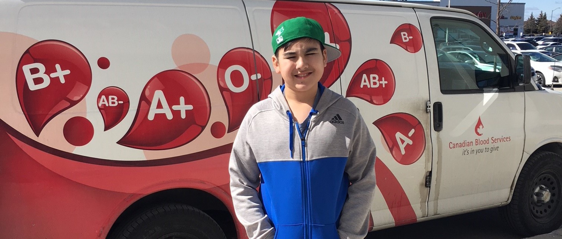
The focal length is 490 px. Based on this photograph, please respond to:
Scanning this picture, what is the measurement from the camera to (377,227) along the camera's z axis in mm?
3590

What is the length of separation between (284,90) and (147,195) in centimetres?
130

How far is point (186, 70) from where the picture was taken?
2840 mm

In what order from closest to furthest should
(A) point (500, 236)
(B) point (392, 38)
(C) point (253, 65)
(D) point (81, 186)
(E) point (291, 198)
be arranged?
(E) point (291, 198)
(D) point (81, 186)
(C) point (253, 65)
(B) point (392, 38)
(A) point (500, 236)

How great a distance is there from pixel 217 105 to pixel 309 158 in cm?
126

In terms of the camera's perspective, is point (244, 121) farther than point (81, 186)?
No

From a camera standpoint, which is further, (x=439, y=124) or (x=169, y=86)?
(x=439, y=124)

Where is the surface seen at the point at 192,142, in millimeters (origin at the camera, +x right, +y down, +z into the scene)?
(-515, 135, 2844)

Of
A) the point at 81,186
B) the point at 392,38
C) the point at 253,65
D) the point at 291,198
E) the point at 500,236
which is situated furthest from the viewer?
the point at 500,236

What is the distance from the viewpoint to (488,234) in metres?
4.78

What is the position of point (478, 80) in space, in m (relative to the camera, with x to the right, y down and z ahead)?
(1.68, -0.33, 4.18)

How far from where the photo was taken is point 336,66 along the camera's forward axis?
3357 mm

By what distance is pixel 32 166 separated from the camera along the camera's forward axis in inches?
97.3

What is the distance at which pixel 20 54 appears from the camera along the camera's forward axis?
2426 millimetres

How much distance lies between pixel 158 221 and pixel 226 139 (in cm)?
62

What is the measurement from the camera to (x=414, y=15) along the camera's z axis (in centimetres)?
387

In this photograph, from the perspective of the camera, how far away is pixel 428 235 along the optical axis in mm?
4754

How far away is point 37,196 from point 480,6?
63.9m

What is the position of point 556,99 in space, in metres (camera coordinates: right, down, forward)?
(2.53, -0.18, 4.50)

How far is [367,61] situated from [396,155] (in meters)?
0.72

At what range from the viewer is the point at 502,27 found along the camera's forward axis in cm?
3584

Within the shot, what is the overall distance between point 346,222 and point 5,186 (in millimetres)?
1705
